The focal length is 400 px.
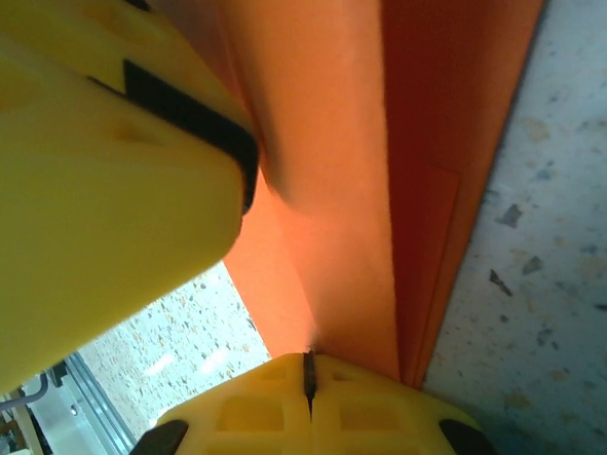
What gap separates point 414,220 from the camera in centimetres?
6.1

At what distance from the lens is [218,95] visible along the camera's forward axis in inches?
2.50

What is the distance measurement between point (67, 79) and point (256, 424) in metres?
0.060

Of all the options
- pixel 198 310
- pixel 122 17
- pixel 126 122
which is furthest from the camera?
pixel 198 310

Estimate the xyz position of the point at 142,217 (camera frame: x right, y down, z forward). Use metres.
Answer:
(-0.017, -0.001, 0.043)

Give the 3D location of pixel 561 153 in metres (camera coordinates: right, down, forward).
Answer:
(0.031, -0.009, 0.047)

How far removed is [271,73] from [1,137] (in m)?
0.043

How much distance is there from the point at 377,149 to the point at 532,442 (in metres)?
0.051

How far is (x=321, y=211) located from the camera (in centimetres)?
7.1

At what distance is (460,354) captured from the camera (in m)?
0.065

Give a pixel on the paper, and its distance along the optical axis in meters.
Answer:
(338, 181), 0.067 meters

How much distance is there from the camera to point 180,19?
0.275 feet

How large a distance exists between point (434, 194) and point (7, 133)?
50mm

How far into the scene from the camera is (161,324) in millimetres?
158

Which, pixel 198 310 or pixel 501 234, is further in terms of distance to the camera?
pixel 198 310

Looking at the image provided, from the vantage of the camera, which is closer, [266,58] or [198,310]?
[266,58]

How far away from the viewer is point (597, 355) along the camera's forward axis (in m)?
0.051

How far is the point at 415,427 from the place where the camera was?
60 mm
